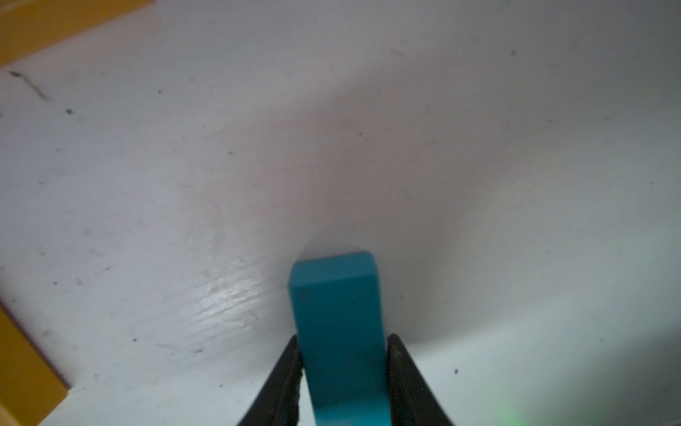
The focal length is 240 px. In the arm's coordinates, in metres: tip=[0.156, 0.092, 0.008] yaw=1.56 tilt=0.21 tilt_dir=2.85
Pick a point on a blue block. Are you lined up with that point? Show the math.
Blue block: at (338, 313)
Where the gripper would land: (340, 347)
Offset right in the image: about -0.002 m
Offset up in the image: about 0.022 m
Image right, in the arm's axes = (cos(yaw), sin(yaw)) = (cos(1.56), sin(1.56)) = (0.011, 1.000)
Image up, in the arm's axes = (-sin(yaw), cos(yaw)) = (-1.000, 0.011)
Move = offset right * image right + offset up * image up = -0.002 * (0.011, 1.000) + 0.022 * (-1.000, 0.011) = (-0.022, -0.002) m
Target = tip + move = (0.156, 0.092) + (-0.022, -0.002) = (0.134, 0.090) m
Length of the move = sqrt((-0.022)^2 + (-0.002)^2) = 0.022 m
Lined up (within 0.02 m)? 0.022 >= 0.02, so no
